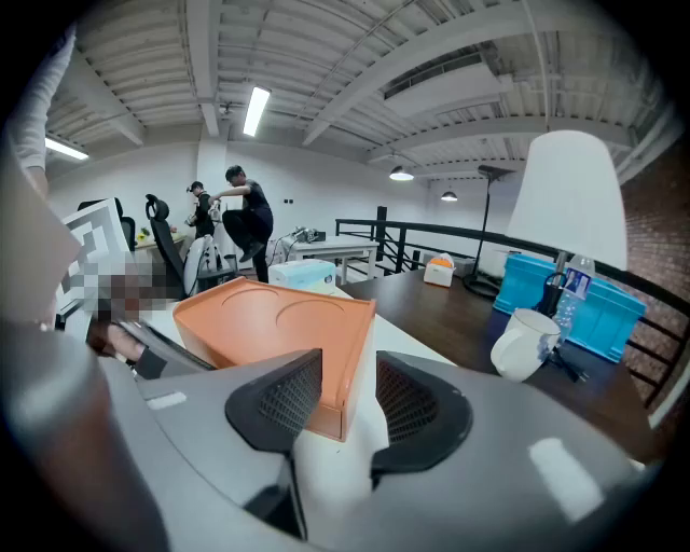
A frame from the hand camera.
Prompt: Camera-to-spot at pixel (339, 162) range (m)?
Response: 3.59m

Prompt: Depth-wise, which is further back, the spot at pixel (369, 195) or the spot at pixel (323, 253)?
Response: the spot at pixel (369, 195)

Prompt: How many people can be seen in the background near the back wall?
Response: Two people

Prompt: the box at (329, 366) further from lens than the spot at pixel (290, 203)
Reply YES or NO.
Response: NO

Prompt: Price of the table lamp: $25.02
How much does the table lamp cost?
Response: $25.02

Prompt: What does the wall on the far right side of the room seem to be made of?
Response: It seems to be made of brick.

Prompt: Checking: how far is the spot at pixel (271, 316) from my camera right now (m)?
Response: 0.18m

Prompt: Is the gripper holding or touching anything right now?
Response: It doesn't appear to be gripping anything; its jaws are open, with an orange box-like object just beyond them.

